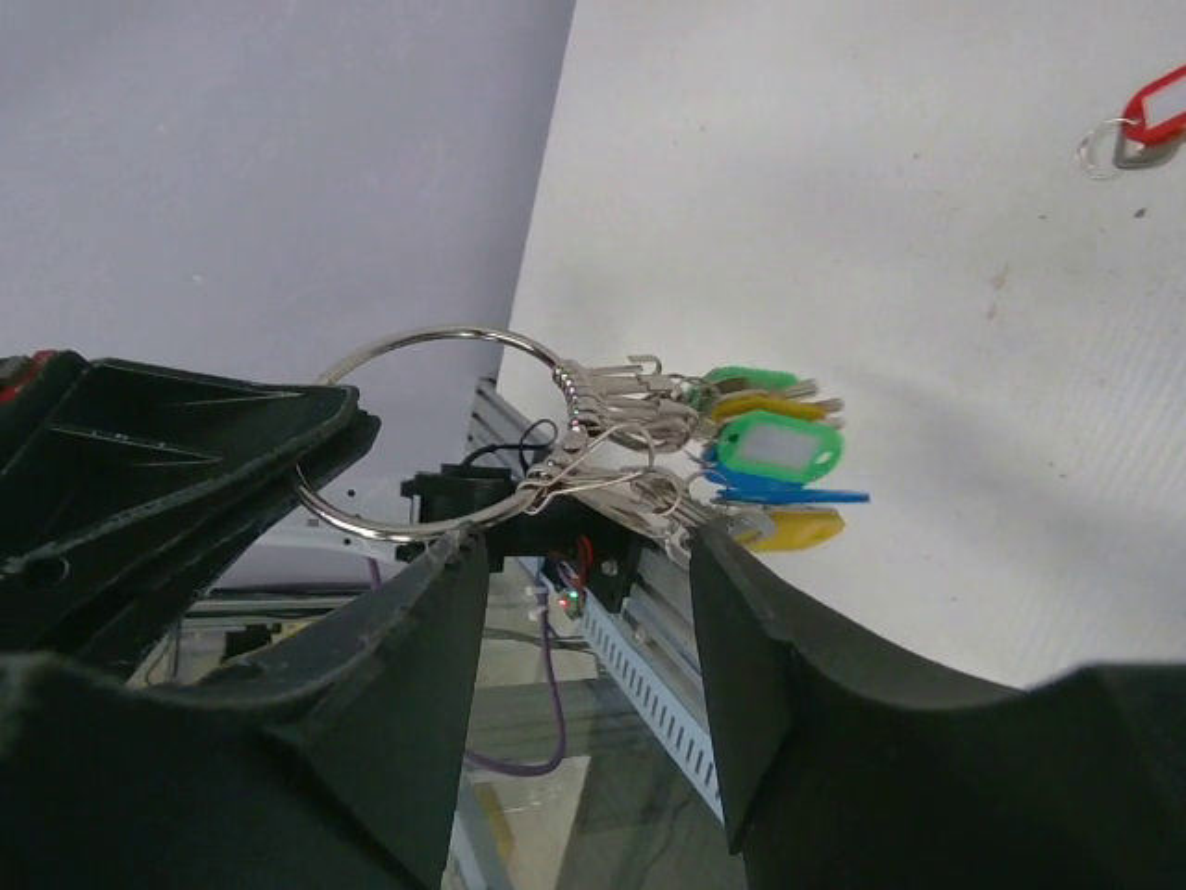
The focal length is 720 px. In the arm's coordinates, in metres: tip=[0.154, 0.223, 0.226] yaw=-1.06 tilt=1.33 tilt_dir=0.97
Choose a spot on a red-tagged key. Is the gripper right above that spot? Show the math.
Red-tagged key: at (1155, 112)
Spot straight below the gripper: (1122, 552)
Offset right in the image ~ 0.027 m
Offset up in the image ~ 0.153 m
Image right, in the arm's axes = (cos(yaw), sin(yaw)) = (cos(-1.06), sin(-1.06)) = (0.489, -0.872)
Image up, in the arm's axes = (-sin(yaw), cos(yaw)) = (0.872, 0.489)
Move = offset right * image right + offset up * image up = 0.027 * (0.489, -0.872) + 0.153 * (0.872, 0.489) = (0.147, 0.051) m
New position = tip + move = (0.154, 0.223) + (0.147, 0.051) = (0.301, 0.274) m
Distance to move = sqrt(0.147**2 + 0.051**2) = 0.156 m
Lined up (within 0.02 m)? 0.156 >= 0.02, so no
